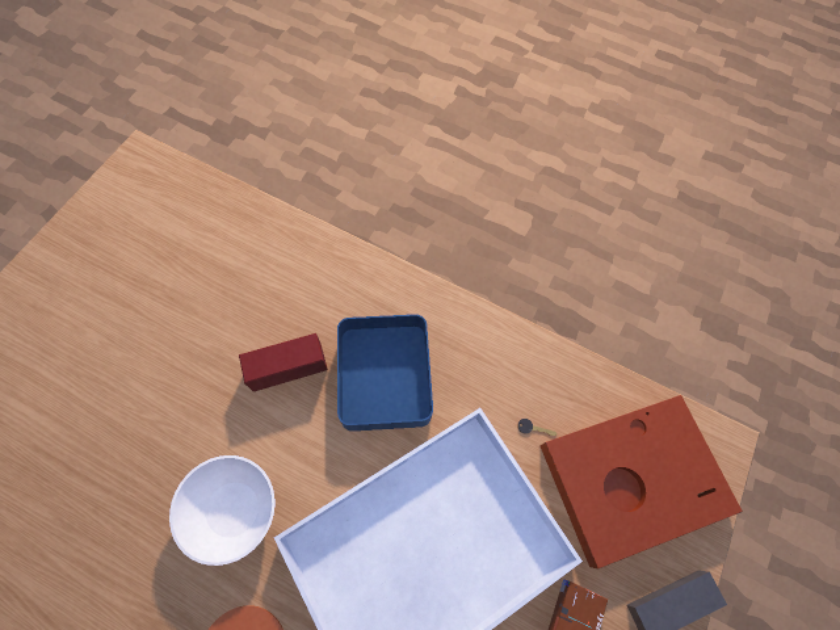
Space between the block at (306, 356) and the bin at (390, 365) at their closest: 0.016 m
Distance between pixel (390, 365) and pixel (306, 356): 0.109 m
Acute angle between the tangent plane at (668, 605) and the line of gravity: 90°
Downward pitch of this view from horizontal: 68°
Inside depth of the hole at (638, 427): 0.005 m
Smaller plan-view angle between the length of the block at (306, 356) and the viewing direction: 68°
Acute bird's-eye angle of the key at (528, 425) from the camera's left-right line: 6°
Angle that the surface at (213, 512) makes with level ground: 2°
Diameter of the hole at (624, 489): 0.049 m
